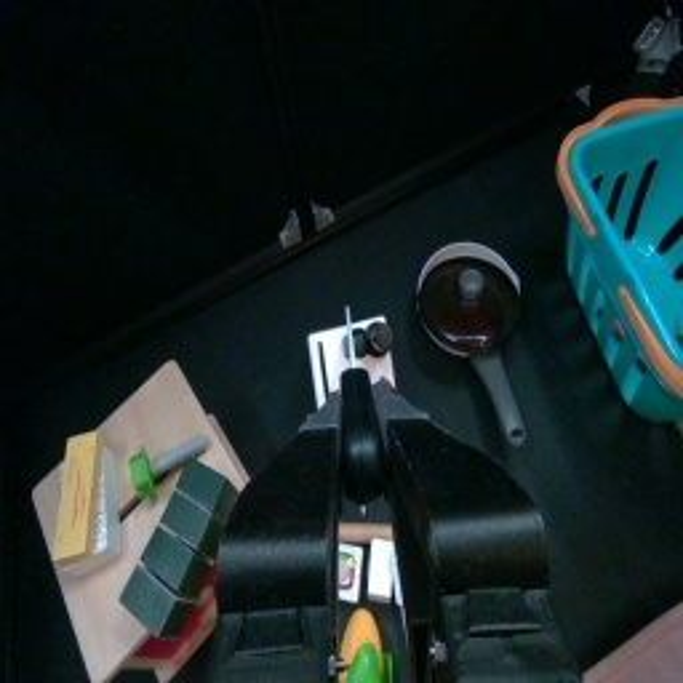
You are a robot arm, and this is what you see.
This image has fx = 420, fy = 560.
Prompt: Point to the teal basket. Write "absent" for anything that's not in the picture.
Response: (636, 209)

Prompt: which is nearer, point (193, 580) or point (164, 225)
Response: Point (193, 580)

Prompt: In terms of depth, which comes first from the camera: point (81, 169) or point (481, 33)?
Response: Point (81, 169)

